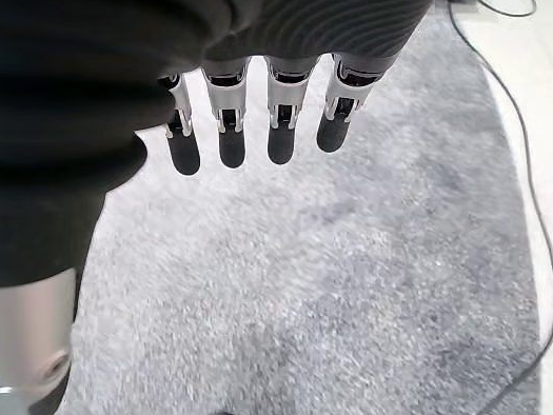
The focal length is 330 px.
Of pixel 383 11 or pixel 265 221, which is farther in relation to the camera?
pixel 265 221

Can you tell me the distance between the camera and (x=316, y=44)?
0.103m

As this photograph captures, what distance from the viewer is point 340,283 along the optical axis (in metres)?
0.533

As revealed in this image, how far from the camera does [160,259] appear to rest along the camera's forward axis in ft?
1.773

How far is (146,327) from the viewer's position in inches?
19.00

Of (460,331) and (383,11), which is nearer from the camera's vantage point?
(383,11)

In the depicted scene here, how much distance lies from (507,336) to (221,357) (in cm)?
42.0

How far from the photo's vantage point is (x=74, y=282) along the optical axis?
57mm

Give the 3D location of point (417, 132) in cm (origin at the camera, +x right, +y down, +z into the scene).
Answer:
(29.3, -15.4, 72.9)

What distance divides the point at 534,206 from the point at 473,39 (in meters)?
0.496

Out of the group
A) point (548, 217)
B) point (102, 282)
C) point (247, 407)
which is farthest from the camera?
point (548, 217)

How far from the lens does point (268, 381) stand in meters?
0.453

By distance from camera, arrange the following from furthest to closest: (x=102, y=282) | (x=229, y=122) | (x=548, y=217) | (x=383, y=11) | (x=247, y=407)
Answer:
(x=548, y=217), (x=102, y=282), (x=247, y=407), (x=229, y=122), (x=383, y=11)

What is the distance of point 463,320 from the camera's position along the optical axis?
0.509 metres

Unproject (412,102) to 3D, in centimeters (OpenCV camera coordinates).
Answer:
(29.8, -22.8, 77.6)

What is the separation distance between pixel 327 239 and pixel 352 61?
47.4cm

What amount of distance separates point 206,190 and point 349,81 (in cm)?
50.7

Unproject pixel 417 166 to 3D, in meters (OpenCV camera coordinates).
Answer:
(0.275, -0.077, 0.678)

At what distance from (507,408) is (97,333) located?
0.588 m

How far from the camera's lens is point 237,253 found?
556 mm

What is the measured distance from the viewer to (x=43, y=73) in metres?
0.038

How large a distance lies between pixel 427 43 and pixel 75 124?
3.296 ft
